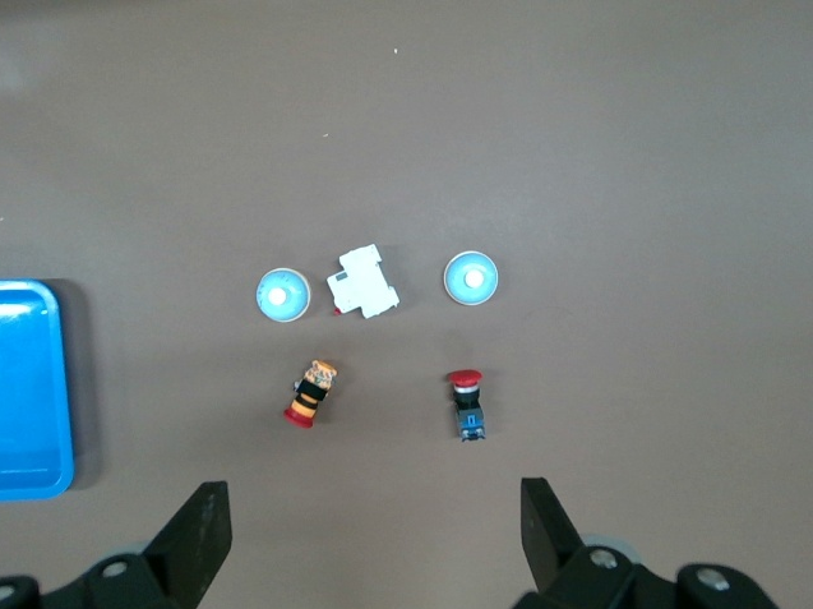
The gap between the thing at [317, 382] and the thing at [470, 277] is 16.1 cm.
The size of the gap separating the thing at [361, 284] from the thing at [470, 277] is 6.0 cm.
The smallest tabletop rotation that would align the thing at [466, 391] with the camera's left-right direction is 85°.
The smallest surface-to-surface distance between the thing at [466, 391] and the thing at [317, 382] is 13.2 cm.
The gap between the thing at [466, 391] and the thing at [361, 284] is 10.8 cm.
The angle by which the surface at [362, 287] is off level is 1°.
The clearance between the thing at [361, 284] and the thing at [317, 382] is 6.2 cm.
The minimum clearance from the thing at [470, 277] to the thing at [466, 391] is 7.7 cm.
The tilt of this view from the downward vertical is 4°.
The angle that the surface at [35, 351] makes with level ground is 1°.
